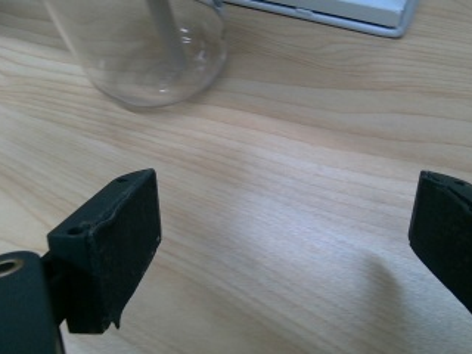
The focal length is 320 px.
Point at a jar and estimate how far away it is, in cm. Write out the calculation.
Pixel: (142, 50)
Edge pixels: (73, 54), (226, 54)
Size in pixels = 226 - 73 = 153 px
Actual size: about 9.2 cm
Depth = focal length * actual size / size in pixels = 320 * 9.2 / 153 = 19.2 cm
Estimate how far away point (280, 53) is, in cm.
17.9
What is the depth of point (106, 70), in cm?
17.9
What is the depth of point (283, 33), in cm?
19.0
